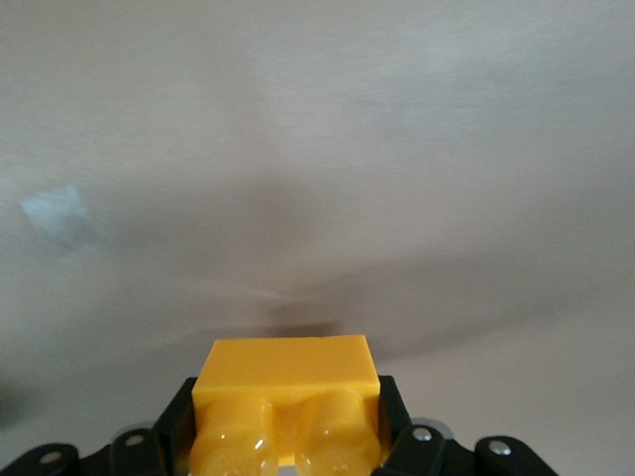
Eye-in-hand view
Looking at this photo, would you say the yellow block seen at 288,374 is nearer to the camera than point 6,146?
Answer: yep
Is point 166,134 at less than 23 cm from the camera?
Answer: yep
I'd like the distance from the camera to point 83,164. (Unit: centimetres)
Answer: about 17.5 cm
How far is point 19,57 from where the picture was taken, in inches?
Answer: about 6.5 in
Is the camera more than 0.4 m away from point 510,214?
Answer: nope
